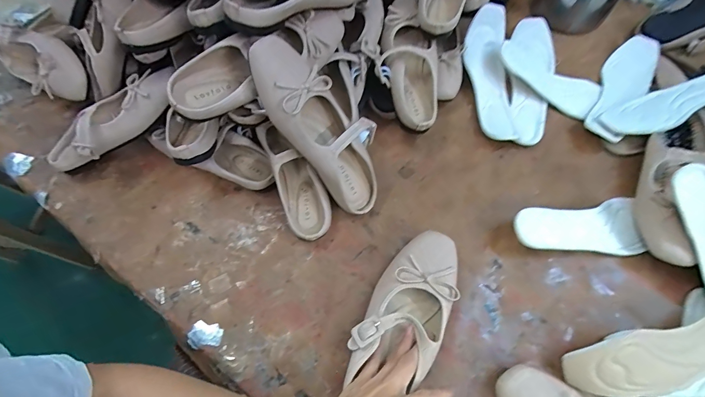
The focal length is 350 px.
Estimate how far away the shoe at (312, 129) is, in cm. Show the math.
Edges: (261, 38), (367, 212)
Real size parallel to the image plane ≈ 25.3 cm
Size in pixels = sqrt((367 - 261)^2 + (212 - 38)^2) = 204 px
Distance = focal length * real size / size in pixels = 350 * 25.3 / 204 = 43.4 cm
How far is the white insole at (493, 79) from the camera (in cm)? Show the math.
Edges: (483, 6), (496, 140)
Real size parallel to the image plane ≈ 21.2 cm
Size in pixels = sqrt((496 - 483)^2 + (140 - 6)^2) = 135 px
Distance = focal length * real size / size in pixels = 350 * 21.2 / 135 = 55.0 cm
